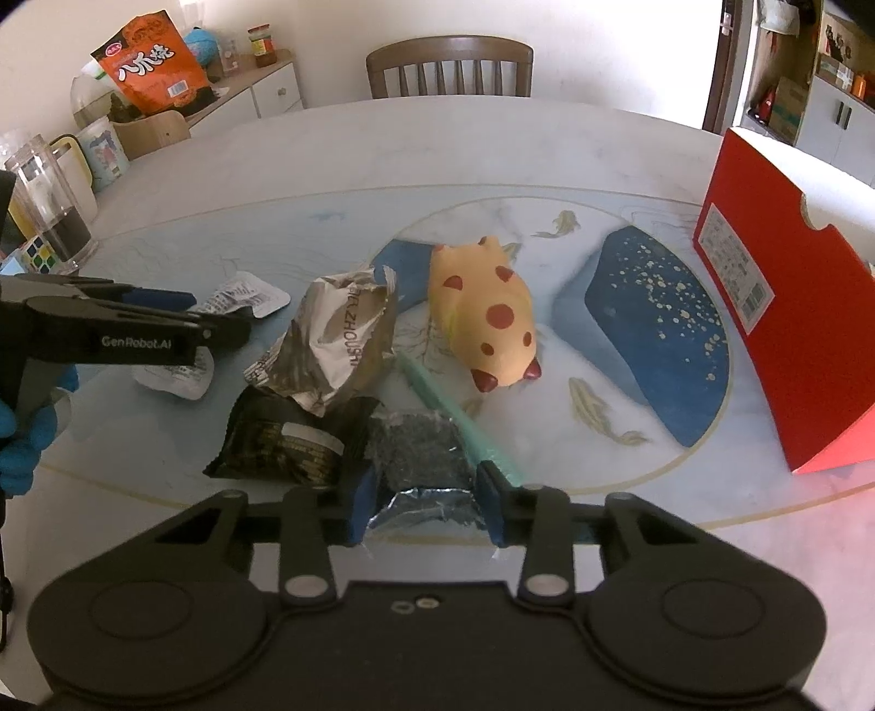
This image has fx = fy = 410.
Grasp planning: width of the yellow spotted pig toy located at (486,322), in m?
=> 0.049 metres
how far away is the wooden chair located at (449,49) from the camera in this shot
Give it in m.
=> 0.839 metres
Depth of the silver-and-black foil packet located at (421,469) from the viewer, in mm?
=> 135 millimetres
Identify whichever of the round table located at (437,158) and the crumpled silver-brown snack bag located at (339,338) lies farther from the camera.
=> the round table
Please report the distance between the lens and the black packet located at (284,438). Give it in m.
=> 0.165 metres
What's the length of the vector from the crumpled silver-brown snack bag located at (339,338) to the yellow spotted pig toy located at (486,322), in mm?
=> 64 millimetres
